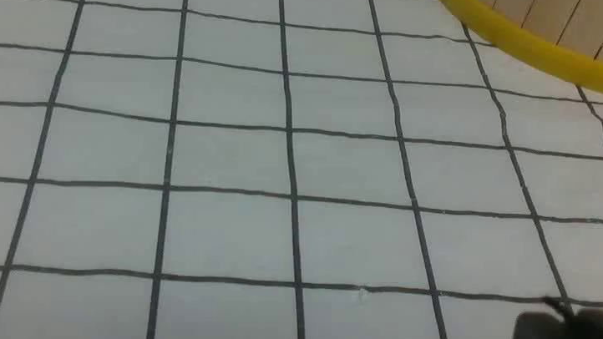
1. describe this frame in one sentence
A white surface with a grid of dark lines fills most of the view, with a curved yellow edge at the upper right and a dark gripper tip at the lower right.
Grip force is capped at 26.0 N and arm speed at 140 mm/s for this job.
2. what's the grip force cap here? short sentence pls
The grip force cap is 26.0 N.
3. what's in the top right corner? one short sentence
It's a curved yellow rim next to a beige panel with thin dark lines.
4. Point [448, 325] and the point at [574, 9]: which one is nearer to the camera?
Point [448, 325]
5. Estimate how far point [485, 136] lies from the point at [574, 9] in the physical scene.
3.1 in
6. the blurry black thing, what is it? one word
Gripper
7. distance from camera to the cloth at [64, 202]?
10.6 in
